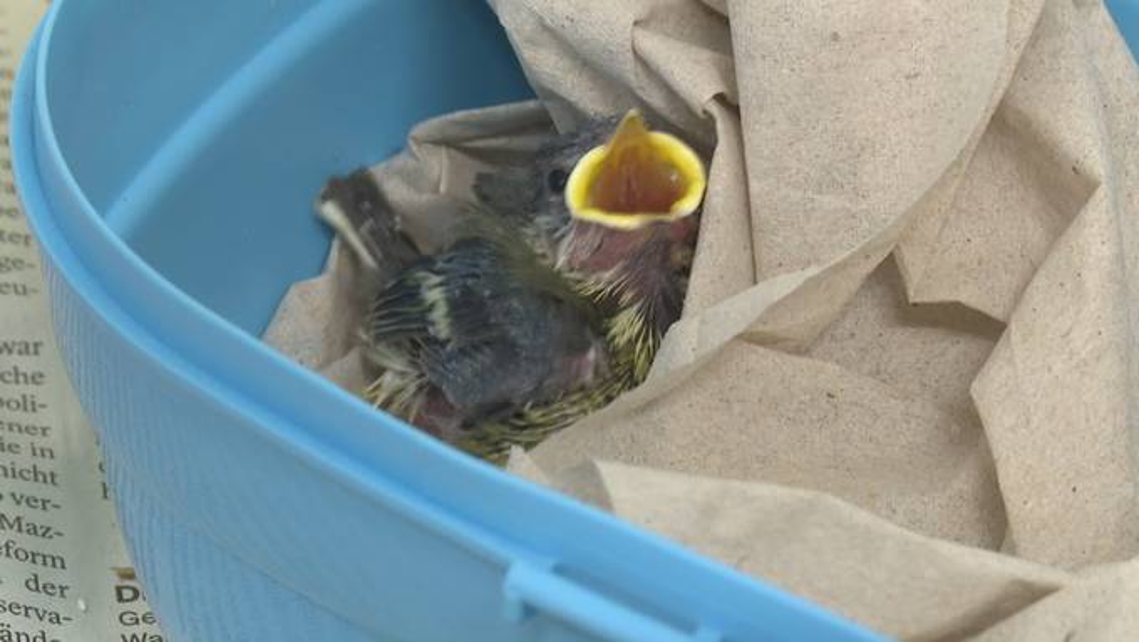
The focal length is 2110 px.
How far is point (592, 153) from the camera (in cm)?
32.7
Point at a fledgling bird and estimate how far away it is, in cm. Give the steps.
Location: (533, 285)
Opposite edges: (369, 393), (700, 171)
Span in the image = sqrt((700 - 369)^2 + (393 - 171)^2) = 399 px
Real span ≈ 6.2 cm
Depth = focal length * real span / span in the image = 2110 * 6.2 / 399 = 32.8 cm
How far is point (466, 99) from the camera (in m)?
0.373
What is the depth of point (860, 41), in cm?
30.6
